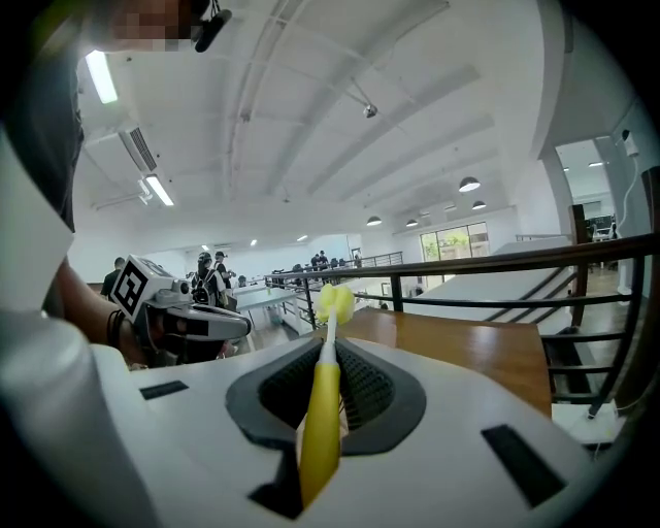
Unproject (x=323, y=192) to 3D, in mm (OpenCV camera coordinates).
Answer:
(-138, -2522, 5338)

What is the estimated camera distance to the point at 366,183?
4.979 meters

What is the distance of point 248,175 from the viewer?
3498 mm

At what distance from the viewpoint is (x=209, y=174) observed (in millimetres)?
2869

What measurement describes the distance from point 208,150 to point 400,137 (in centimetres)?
424.1

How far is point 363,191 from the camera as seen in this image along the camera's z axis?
5.373 meters

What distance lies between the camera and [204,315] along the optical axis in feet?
0.517

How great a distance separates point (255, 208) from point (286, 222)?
112.0 centimetres

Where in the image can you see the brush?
[322, 413]

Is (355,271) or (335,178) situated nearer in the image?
(355,271)

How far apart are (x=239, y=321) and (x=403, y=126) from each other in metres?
4.301

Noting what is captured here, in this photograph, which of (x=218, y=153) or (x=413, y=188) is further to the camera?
(x=413, y=188)

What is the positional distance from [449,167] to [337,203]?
164.39 inches

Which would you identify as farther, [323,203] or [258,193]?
[323,203]

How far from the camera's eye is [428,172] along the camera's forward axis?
4252 mm

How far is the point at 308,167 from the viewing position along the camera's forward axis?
3945 mm

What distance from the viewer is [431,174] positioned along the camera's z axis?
14.287 feet

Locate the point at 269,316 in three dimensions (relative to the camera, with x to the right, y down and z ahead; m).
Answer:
(-1.310, 1.241, 3.313)
